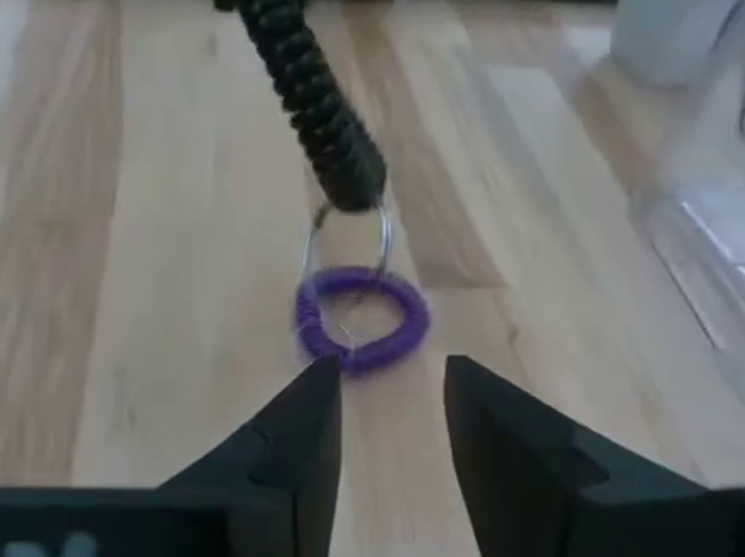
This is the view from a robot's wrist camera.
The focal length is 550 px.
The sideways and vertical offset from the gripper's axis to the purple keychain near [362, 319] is 3mm to the left and 37mm down.
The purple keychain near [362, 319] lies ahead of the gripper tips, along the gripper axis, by 106mm.
